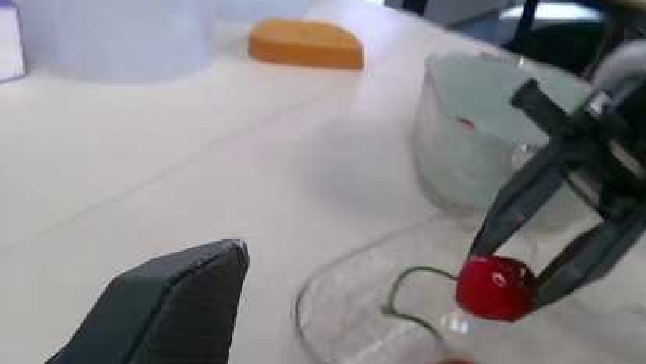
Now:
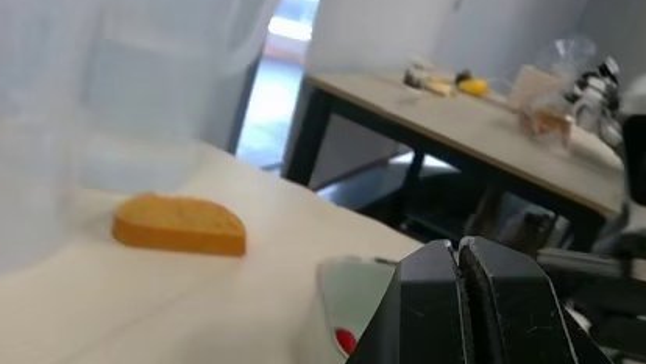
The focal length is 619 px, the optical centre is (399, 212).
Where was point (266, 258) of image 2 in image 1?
[381, 71]
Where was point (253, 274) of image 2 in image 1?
[371, 83]
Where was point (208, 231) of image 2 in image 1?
[329, 47]
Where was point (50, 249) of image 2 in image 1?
[201, 63]
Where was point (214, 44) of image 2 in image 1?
out of view
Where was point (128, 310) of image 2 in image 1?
[269, 108]
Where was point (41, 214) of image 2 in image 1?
[191, 30]
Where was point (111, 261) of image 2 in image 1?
[250, 74]
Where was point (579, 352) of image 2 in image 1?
on the gripper
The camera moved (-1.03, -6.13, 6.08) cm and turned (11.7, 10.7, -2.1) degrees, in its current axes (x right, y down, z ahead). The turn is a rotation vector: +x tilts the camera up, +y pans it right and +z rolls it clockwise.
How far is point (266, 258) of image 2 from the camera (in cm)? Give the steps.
Same point in image 1: (381, 71)
Lens distortion: small
Without the rotation = (381, 71) rotated by (-11.7, -10.7, 2.1) degrees = (268, 196)
Parallax in y = 196 − 258 = -62 px
Pixels from centre = 196 − 212 = -16 px
Depth = (focal length × move down − pixels from centre × move ahead) ÷ parallax = (619 × (-6.13) − (-16) × 6.08) ÷ (-62) = (-3794.47 − (-97.28)) ÷ (-62) = -3697.19 ÷ (-62) = 59.6 cm
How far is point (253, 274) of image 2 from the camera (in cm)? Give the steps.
Same point in image 1: (371, 83)
Lens distortion: small
Without the rotation = (371, 83) rotated by (-11.7, -10.7, 2.1) degrees = (257, 207)
Parallax in y = 207 − 274 = -67 px
Pixels from centre = 207 − 212 = -5 px
Depth = (focal length × move down − pixels from centre × move ahead) ÷ parallax = (619 × (-6.13) − (-5) × 6.08) ÷ (-67) = (-3794.47 − (-30.4)) ÷ (-67) = -3764.07 ÷ (-67) = 56.2 cm
